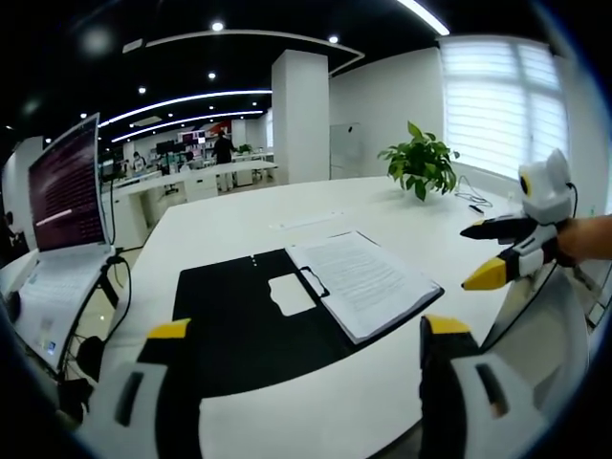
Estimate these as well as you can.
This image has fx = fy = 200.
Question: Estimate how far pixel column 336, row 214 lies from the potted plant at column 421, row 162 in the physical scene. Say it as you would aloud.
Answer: forty-nine centimetres

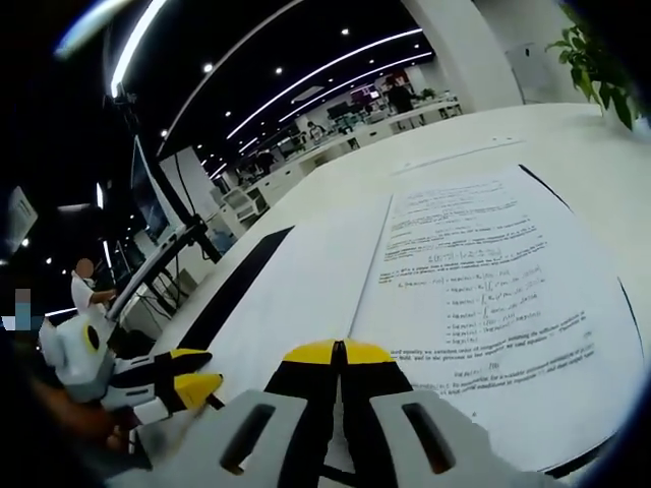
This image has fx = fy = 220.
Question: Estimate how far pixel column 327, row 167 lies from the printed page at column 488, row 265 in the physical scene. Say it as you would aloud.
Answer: eighty-four centimetres

